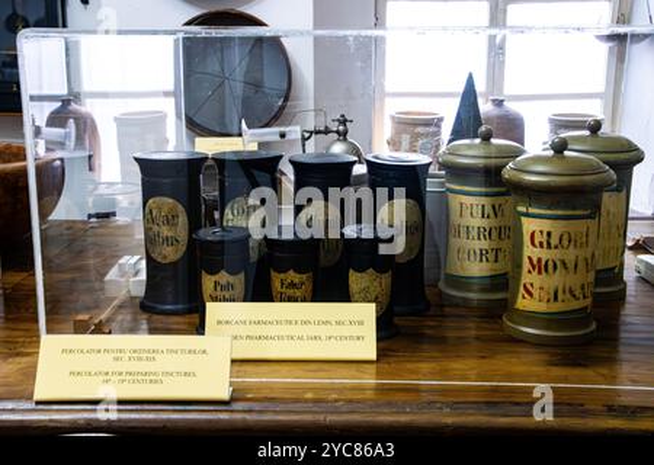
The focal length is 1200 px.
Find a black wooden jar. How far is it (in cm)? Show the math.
Location: (413, 225)
Edge pixels: (396, 153), (413, 314)
Size in the image = √((413 − 396)² + (314 − 153)²) = 162 px
Real size ≈ 18.3 cm
Depth = focal length × real size ÷ size in the image = 1200 × 18.3 ÷ 162 = 135.6 cm
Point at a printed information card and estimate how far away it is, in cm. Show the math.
Location: (132, 368)
Edge pixels: (37, 369), (228, 368)
Size in the image = √((228 − 37)² + (369 − 368)²) = 191 px
Real size ≈ 18.5 cm
Depth = focal length × real size ÷ size in the image = 1200 × 18.5 ÷ 191 = 116.2 cm
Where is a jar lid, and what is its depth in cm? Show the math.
Location: (558, 170)
Edge pixels: (503, 170), (614, 173)
Size in the image = √((614 − 503)² + (173 − 170)²) = 111 px
Real size ≈ 11.4 cm
Depth = focal length × real size ÷ size in the image = 1200 × 11.4 ÷ 111 = 123.2 cm
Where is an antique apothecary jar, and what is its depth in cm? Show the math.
Location: (554, 244)
Edge pixels: (548, 343), (560, 137)
Size in the image = √((560 − 548)² + (343 − 137)²) = 206 px
Real size ≈ 21.6 cm
Depth = focal length × real size ÷ size in the image = 1200 × 21.6 ÷ 206 = 125.8 cm
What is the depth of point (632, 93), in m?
1.54
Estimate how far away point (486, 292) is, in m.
1.38
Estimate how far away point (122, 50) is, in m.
1.42
